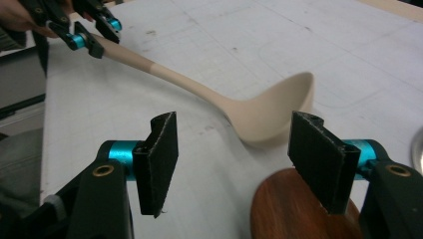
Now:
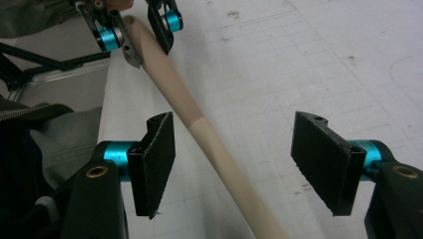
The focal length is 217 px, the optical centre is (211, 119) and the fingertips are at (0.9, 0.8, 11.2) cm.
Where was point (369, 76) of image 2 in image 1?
[246, 57]
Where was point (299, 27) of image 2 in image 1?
[200, 34]
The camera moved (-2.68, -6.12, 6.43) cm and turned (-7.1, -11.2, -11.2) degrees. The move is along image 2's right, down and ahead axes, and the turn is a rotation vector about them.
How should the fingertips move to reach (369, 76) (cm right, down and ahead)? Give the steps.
Match in image 1: (246, 57)
Lens distortion: small
Without the rotation = (246, 57) rotated by (7.1, 11.2, 11.2) degrees = (310, 35)
Disparity in x = 310 - 369 = -59 px
Pixels from centre = 310 - 211 = 99 px
Depth = (focal length * move right - pixels from centre * move ahead) / disparity = (217 * (-2.68) - 99 * 6.43) / (-59) = (-581.56 - 636.57) / (-59) = -1218.13 / (-59) = 20.6 cm
Right of the camera ~ 15.1 cm
Down from the camera ~ -4.2 cm
Offset = (right, down, depth) - fingertips = (15.1, -4.2, 20.6) - (0.9, 0.8, 11.2) = (14.2, -5.0, 9.4) cm
Between the fingers? no
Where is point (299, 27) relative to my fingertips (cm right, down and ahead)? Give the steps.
Match in image 1: (200, 34)
Lens distortion: small
Without the rotation = (200, 34) rotated by (7.1, 11.2, 11.2) degrees = (264, 3)
Disparity in x = 264 - 299 = -35 px
Pixels from centre = 264 - 211 = 53 px
Depth = (focal length * move right - pixels from centre * move ahead) / disparity = (217 * (-2.68) - 53 * 6.43) / (-35) = (-581.56 - 340.79) / (-35) = -922.35 / (-35) = 26.4 cm
Right of the camera = (x - centre x) * depth / focal length = (299 - 211) * 26.4 / 217 = 10.7 cm
Down from the camera = (y - centre y) * depth / focal length = (27 - 119) * 26.4 / 217 = -11.2 cm
Offset = (right, down, depth) - fingertips = (10.7, -11.2, 26.4) - (0.9, 0.8, 11.2) = (9.8, -12.0, 15.2) cm
Between the fingers? no
